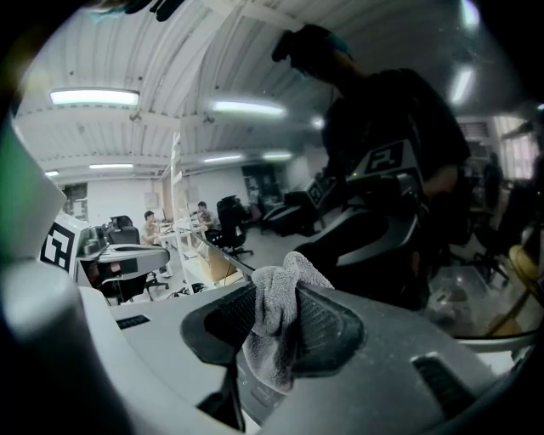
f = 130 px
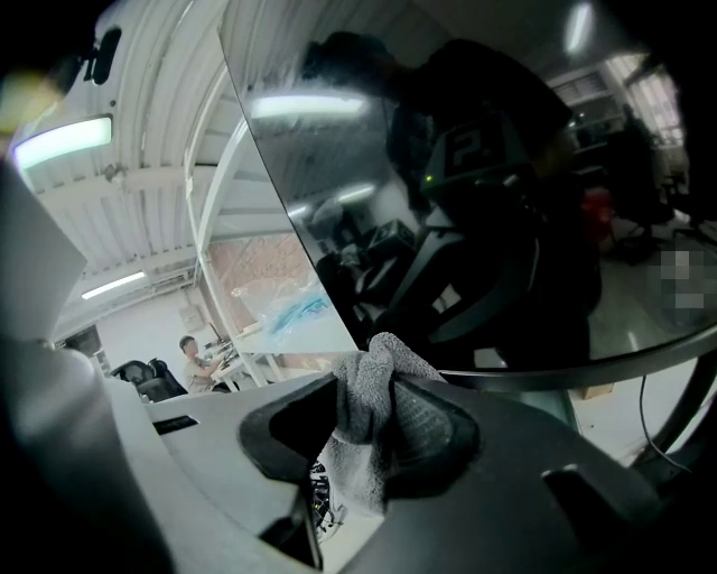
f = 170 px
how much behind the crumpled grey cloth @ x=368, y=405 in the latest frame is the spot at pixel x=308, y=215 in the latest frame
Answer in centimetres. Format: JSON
{"value_cm": 2}
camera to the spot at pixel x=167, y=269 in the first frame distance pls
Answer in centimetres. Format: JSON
{"value_cm": 219}
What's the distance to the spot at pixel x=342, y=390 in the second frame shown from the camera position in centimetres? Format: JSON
{"value_cm": 9}
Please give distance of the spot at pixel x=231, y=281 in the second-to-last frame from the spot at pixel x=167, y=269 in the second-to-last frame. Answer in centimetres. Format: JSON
{"value_cm": 251}
